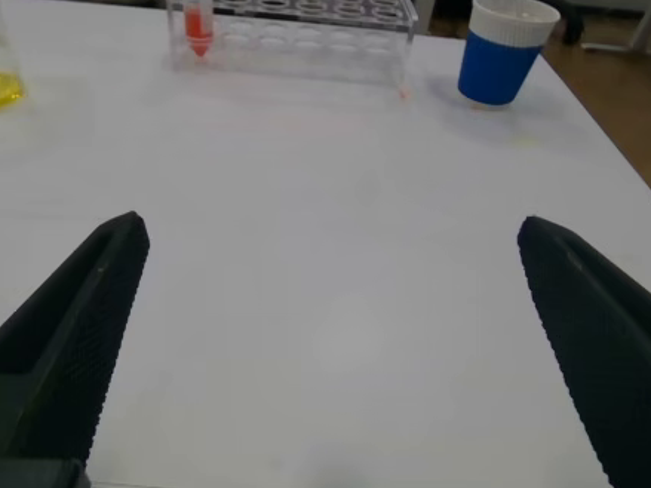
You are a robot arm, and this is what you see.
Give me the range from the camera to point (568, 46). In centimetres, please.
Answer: 280.8 cm
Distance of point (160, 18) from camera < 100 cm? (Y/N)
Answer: Y
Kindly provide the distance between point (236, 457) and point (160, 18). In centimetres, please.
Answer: 55.2 cm
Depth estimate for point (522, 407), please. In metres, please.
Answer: 0.258 m
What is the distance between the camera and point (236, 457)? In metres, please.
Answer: 0.219 m
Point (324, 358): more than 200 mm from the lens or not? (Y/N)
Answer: Y
